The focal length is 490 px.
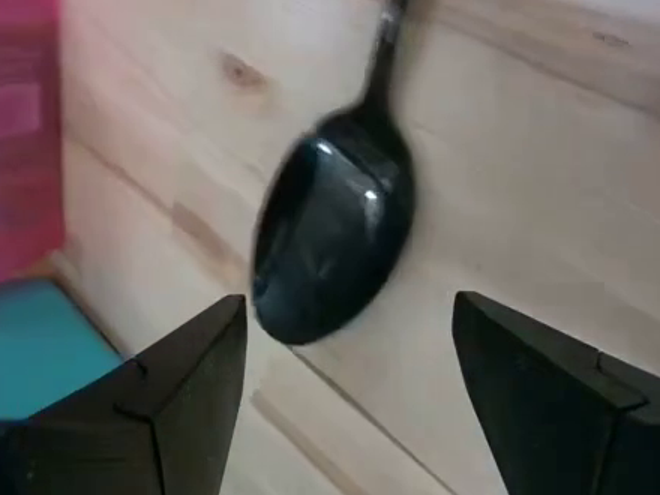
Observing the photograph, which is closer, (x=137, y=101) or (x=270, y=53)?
(x=270, y=53)

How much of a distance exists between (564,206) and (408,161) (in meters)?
0.040

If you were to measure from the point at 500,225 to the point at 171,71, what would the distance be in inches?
5.21

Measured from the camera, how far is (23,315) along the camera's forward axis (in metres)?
0.257

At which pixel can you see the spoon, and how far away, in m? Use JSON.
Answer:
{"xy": [332, 227], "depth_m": 0.133}

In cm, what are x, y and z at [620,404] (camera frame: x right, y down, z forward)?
(3.7, 2.0, 6.4)

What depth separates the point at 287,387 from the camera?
7.89 inches

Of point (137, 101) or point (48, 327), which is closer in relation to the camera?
point (137, 101)

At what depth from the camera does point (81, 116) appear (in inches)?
9.17

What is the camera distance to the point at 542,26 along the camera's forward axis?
0.104m

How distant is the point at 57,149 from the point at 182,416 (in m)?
0.211

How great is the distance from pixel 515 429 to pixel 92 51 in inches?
8.63

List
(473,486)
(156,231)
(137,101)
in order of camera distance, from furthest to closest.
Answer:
(156,231), (137,101), (473,486)

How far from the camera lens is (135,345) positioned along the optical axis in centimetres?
27.5

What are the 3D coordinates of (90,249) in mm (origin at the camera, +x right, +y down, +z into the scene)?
(-136, 1, 273)

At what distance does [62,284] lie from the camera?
1.025ft

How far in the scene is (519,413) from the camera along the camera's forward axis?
0.285 feet

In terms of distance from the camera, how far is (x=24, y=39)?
0.192m
